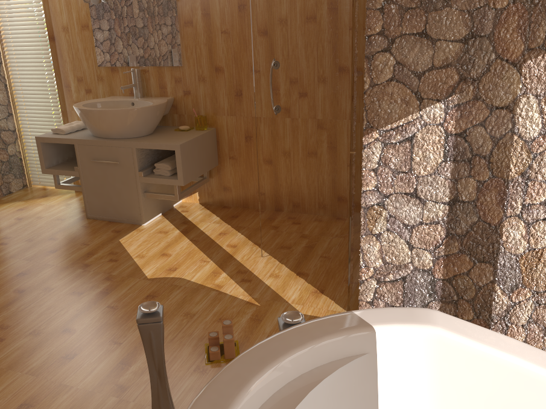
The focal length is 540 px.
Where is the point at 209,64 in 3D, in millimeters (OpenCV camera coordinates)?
(-425, -929, 3555)

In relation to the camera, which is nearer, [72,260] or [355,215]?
[355,215]

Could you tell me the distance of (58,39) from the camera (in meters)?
3.91

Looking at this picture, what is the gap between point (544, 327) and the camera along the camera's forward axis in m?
2.07

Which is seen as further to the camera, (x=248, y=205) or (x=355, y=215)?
(x=248, y=205)

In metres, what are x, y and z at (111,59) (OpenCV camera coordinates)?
(-1.15, -1.03, 3.80)

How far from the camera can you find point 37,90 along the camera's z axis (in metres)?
4.13

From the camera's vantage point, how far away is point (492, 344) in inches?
42.8

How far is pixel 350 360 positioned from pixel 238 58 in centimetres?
272

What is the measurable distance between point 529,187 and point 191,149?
2077 millimetres

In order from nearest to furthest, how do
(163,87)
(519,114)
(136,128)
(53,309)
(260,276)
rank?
(519,114) < (53,309) < (260,276) < (136,128) < (163,87)

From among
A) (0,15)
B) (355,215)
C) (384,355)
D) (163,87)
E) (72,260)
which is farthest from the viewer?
(0,15)

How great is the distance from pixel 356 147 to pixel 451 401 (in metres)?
1.16

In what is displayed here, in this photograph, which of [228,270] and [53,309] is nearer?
[53,309]

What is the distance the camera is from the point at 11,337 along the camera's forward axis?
7.70 ft

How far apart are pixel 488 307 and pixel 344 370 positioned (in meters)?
1.24

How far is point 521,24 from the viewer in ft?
5.79

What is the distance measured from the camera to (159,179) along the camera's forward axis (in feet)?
11.1

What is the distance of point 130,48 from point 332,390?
3.20 metres

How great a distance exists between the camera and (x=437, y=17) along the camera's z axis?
1.84 m

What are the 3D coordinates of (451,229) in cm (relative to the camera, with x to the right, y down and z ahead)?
(69, 10, 207)

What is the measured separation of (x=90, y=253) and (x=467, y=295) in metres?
2.13

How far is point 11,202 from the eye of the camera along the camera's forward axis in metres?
4.12
